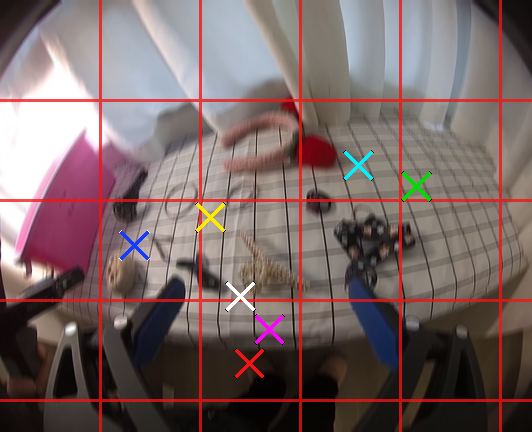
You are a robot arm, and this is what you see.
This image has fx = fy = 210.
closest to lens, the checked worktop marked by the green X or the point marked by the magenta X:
The point marked by the magenta X.
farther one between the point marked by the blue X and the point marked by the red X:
The point marked by the red X.
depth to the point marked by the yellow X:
317 mm.
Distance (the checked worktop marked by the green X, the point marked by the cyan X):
107 mm.
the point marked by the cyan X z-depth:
306 mm.
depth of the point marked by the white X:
249 mm.
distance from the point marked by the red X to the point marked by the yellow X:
840 mm.
